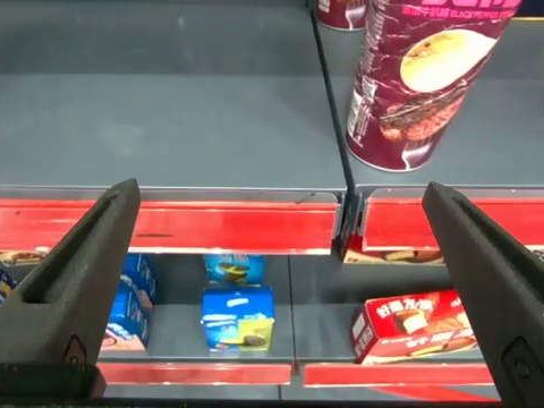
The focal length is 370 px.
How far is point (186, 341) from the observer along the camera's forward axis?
1.845 feet

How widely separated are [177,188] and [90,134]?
0.302 feet

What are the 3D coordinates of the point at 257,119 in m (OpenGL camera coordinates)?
(-0.011, 0.065, -0.285)

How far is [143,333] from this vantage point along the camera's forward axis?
0.53m

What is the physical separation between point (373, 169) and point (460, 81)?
2.88 inches

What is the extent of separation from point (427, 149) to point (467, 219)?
0.14m

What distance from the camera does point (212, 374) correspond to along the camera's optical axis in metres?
0.56

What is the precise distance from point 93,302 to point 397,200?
0.20 meters

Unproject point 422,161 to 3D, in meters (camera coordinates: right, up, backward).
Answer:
(0.098, 0.028, -0.246)

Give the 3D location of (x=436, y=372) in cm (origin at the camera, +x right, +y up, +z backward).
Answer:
(24.6, -25.2, -56.0)

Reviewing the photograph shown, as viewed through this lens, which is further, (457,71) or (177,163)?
(177,163)

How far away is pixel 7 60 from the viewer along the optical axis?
0.33 m

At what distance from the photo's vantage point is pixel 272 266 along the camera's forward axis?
0.64m

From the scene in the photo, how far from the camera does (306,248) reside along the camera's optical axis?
0.25 meters

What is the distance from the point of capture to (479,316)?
3.76 inches

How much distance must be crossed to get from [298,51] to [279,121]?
11.2cm

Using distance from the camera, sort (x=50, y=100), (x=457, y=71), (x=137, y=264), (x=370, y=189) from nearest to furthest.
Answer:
(x=457, y=71), (x=370, y=189), (x=50, y=100), (x=137, y=264)

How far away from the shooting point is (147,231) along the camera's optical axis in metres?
0.24

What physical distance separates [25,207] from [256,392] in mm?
503

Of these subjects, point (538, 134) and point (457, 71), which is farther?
point (538, 134)

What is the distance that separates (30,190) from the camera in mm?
231

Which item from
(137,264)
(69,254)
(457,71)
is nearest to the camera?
(69,254)

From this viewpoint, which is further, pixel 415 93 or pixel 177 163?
pixel 177 163
